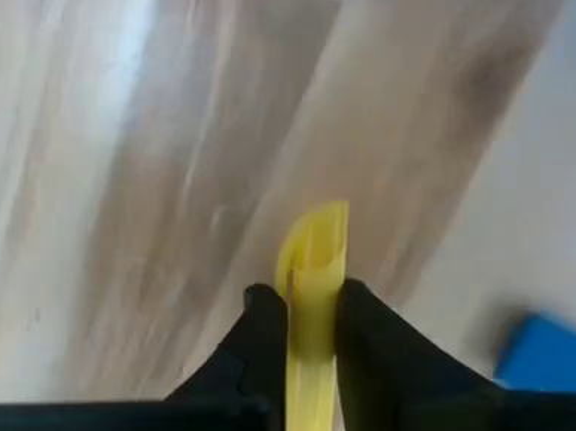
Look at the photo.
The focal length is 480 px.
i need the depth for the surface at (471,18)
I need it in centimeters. 11 centimeters
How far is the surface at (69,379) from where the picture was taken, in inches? 5 inches
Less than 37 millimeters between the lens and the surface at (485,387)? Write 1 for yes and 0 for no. 0
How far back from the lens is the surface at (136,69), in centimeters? 11 centimeters
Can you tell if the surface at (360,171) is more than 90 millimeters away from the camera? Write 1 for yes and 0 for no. 1
